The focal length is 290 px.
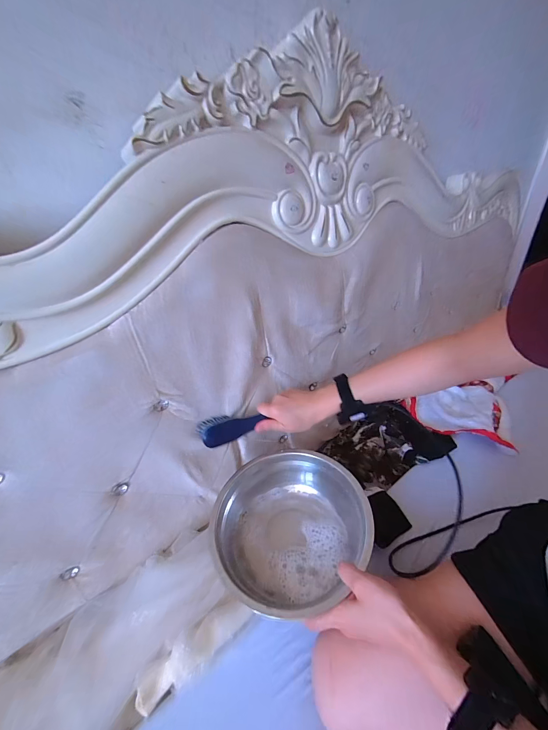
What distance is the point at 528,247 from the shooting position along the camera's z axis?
1.584m

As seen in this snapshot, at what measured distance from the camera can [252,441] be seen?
57.2 centimetres

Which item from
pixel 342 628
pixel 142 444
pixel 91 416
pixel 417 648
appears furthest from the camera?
pixel 142 444

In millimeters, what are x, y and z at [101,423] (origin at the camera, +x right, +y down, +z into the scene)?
(-235, 80, 397)

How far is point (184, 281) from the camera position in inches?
16.45

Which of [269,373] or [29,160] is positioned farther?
[269,373]

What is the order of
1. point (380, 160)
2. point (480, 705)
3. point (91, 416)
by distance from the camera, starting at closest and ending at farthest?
point (480, 705), point (91, 416), point (380, 160)

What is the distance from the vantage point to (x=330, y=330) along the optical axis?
0.627 metres

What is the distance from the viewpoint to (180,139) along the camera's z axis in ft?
1.271

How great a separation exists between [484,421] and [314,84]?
769 millimetres

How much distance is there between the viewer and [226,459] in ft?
1.770

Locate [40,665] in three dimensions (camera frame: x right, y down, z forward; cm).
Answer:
(-30.9, 39.8, 38.6)

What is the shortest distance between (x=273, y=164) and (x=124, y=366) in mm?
394

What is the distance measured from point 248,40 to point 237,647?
0.895 meters

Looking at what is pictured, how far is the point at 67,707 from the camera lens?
35.1 centimetres

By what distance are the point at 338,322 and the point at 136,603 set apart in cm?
59.4

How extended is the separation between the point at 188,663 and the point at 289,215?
67.3 cm

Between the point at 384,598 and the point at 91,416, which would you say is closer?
the point at 384,598

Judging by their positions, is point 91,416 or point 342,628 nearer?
point 342,628

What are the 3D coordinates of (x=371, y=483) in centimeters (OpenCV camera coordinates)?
(22.8, 27.7, 68.3)

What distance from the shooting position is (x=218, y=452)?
0.531 metres

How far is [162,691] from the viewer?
36.2 centimetres

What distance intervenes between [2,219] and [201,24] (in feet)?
1.291
